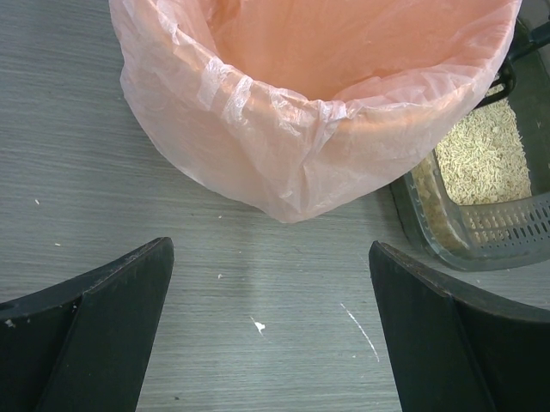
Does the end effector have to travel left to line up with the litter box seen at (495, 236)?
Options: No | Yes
No

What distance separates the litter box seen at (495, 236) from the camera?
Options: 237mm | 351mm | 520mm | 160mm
351mm

